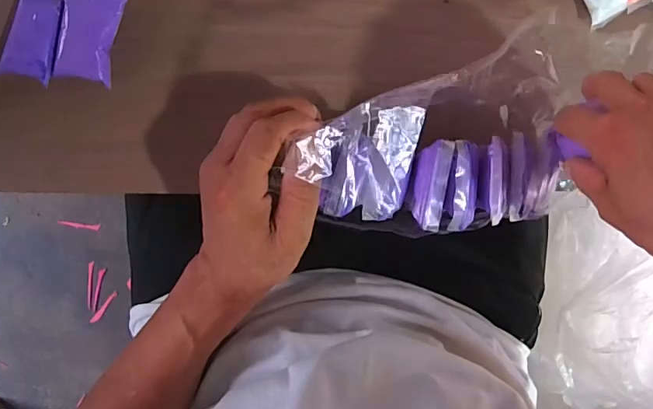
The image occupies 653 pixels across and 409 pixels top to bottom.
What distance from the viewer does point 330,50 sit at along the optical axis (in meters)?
0.315

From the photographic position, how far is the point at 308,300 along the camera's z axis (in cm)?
36.8

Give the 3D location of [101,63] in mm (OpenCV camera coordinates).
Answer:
(-157, -89, 287)

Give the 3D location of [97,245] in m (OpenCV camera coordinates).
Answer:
(-0.502, 0.093, 0.948)

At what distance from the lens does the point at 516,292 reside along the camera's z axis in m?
0.421

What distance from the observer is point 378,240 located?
1.359ft

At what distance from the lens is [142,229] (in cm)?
41.4

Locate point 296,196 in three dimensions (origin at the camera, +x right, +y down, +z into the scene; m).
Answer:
(-0.017, -0.005, 0.264)

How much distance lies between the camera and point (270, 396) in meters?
0.308

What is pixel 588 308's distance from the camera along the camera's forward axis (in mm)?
448

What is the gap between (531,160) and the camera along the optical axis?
288 millimetres

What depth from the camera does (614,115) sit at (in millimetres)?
209
